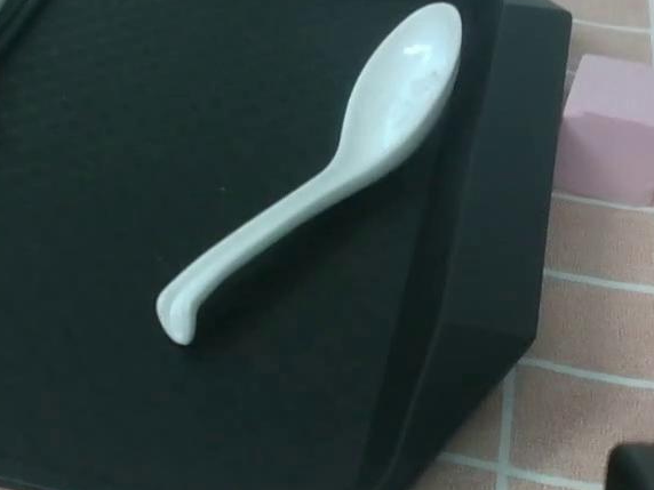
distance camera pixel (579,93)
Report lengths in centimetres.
34.7 cm
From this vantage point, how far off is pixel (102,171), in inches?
14.0 in
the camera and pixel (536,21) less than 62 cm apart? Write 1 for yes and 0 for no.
1
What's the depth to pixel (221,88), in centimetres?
39.4 cm
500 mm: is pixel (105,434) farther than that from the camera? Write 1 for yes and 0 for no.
0
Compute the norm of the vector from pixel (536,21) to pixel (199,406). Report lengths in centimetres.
19.4 cm
